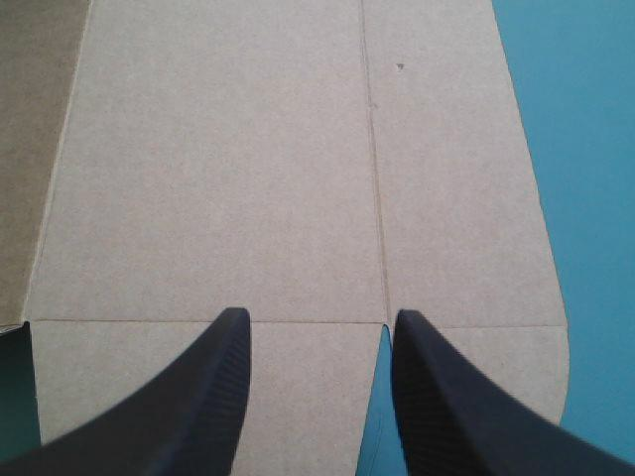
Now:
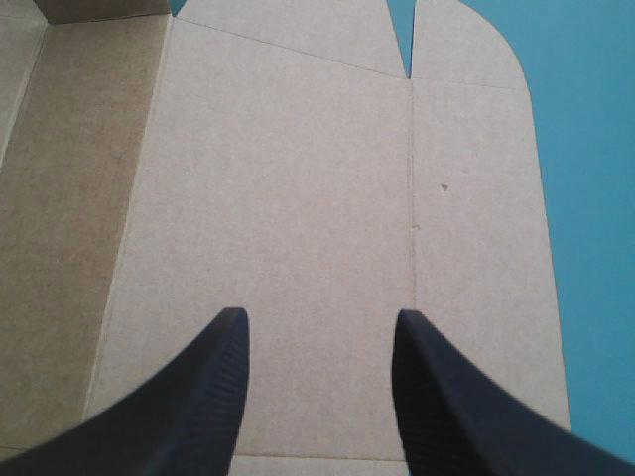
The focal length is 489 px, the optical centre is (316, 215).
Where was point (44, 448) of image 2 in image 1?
on the gripper
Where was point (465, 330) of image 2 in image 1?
[490, 191]
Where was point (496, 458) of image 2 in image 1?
on the gripper
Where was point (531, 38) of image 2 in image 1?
out of view
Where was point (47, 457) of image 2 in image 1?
on the gripper
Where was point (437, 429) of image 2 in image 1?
on the gripper
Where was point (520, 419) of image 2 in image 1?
on the gripper
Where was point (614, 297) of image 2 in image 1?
out of view
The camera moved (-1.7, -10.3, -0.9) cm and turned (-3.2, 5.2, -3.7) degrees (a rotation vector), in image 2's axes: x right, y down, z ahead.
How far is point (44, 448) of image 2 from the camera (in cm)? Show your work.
Match in image 1: it moves with the camera, so can't triangulate
Estimated depth ≈ 6.3 cm
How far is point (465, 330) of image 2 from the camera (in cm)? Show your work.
Match in image 1: (490, 191)
Lens distortion: small
With the camera's turn undone = (490, 191) rotated by (3.2, -5.2, 3.7) degrees = (444, 174)
Disparity in y = 174 − 330 = -156 px
Pixels from centre = 174 − 215 = -41 px
Depth = (focal length × move down − pixels from centre × move ahead) / disparity = (489 × (-10.3) − (-41) × (-0.9)) / (-156) = (-5036.7 − 36.9) / (-156) = -5073.6 / (-156) = 32.5 cm
